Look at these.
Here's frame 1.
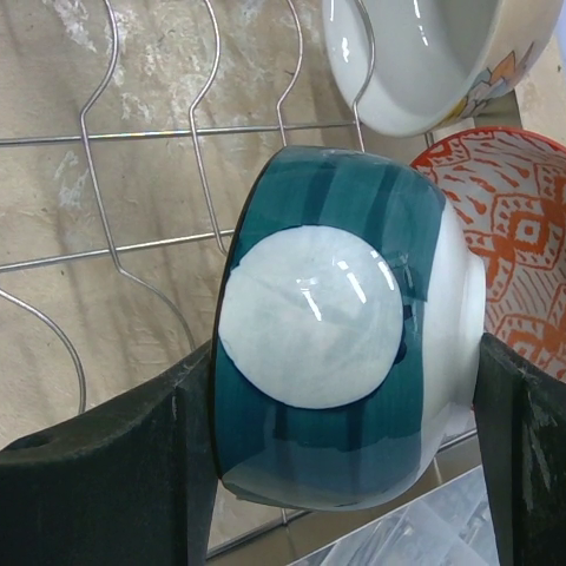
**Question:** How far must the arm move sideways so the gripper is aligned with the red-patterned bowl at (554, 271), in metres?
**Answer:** Right by 0.092 m.

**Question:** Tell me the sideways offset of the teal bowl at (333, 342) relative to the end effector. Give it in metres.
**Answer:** Left by 0.004 m.

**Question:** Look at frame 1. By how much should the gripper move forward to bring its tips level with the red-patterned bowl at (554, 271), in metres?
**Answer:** Approximately 0.071 m.

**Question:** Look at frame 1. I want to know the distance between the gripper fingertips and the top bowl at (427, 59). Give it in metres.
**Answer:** Approximately 0.146 m.

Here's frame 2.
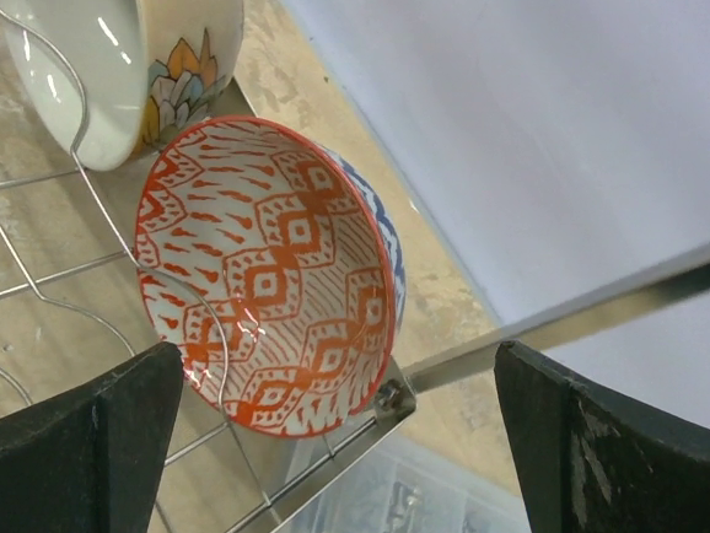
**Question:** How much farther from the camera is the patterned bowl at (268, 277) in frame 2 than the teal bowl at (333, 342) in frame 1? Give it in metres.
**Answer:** 0.125 m.

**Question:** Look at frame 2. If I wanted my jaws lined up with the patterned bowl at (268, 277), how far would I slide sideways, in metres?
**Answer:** Left by 0.032 m.

